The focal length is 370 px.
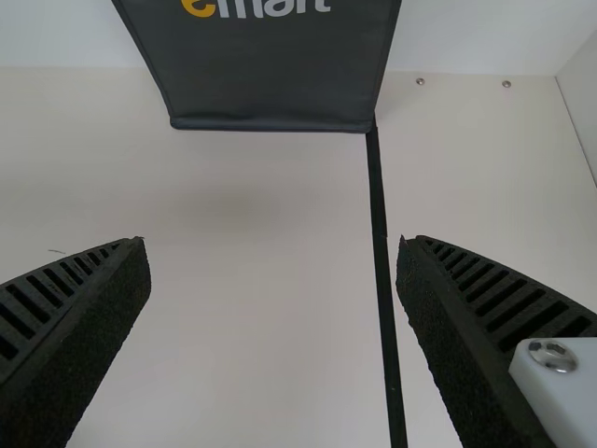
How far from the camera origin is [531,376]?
0.198 feet

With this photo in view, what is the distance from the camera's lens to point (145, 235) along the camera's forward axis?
0.469m

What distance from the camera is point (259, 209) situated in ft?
1.597

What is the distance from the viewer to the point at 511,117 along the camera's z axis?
1.833 feet

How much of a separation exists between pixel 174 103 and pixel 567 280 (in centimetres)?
56.3

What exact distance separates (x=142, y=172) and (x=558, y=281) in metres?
0.563

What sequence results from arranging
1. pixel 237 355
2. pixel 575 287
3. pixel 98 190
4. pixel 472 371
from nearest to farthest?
pixel 472 371 < pixel 237 355 < pixel 575 287 < pixel 98 190

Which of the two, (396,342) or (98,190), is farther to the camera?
(98,190)

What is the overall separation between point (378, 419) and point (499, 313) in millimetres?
362

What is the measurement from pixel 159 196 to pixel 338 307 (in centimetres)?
27.8

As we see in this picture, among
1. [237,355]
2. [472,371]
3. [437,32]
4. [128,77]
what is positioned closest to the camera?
[472,371]

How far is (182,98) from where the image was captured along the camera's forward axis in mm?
498

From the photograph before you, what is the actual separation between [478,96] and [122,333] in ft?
2.051

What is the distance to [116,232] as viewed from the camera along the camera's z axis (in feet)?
1.548

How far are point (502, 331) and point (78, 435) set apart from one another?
45.0 centimetres

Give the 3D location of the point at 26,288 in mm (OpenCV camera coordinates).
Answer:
(-61, 15, 81)

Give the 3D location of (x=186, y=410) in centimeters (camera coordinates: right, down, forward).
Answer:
(-12.0, 19.8, 38.6)

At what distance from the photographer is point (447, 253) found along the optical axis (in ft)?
0.337

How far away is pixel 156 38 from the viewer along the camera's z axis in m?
0.411

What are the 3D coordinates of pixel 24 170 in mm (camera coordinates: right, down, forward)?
(-386, -75, 509)

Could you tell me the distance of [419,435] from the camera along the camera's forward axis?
37.8 centimetres

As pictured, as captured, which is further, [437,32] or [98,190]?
[437,32]

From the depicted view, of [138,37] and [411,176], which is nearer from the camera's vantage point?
[138,37]
